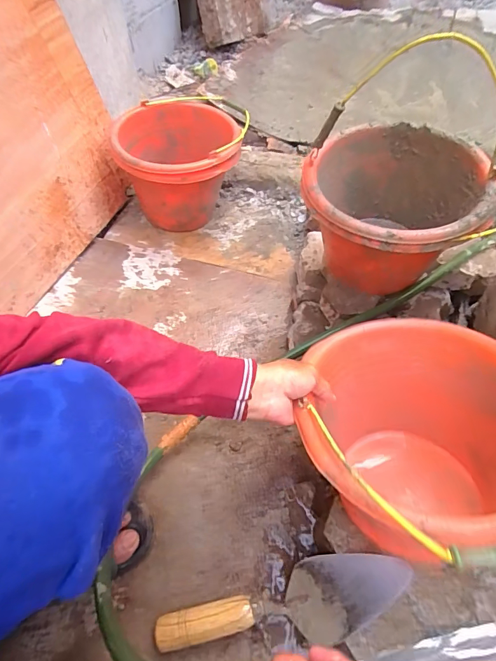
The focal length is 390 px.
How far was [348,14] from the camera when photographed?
175.7cm

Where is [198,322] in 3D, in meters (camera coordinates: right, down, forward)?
(-0.108, -0.020, 0.820)

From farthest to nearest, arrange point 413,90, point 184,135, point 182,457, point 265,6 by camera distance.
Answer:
point 265,6 > point 413,90 > point 184,135 > point 182,457

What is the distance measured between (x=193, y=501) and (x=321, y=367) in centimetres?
27.9

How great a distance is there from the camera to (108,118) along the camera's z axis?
34.23 inches

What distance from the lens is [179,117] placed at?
2.967 feet

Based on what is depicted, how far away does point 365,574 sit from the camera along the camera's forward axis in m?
0.524

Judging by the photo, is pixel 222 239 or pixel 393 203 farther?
pixel 222 239

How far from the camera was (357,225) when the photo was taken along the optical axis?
1.802 feet

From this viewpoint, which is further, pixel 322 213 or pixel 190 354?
pixel 322 213

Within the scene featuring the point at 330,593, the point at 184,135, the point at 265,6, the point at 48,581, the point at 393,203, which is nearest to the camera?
the point at 48,581

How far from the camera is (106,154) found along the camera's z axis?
0.880 metres

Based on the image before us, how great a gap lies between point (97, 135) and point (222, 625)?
3.059 ft

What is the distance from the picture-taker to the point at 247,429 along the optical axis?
27.54 inches

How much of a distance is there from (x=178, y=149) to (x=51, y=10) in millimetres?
377

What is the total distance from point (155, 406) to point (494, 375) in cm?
41.0

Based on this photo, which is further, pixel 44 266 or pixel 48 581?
pixel 44 266

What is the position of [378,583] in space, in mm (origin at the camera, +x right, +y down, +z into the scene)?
(157, 304, 513)

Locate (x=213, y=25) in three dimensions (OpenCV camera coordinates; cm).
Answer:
(-12.9, -113.1, 132.4)

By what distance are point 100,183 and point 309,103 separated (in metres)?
0.888

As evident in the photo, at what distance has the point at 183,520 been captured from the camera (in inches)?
23.06

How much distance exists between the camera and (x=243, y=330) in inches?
32.22

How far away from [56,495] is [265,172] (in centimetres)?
102.0
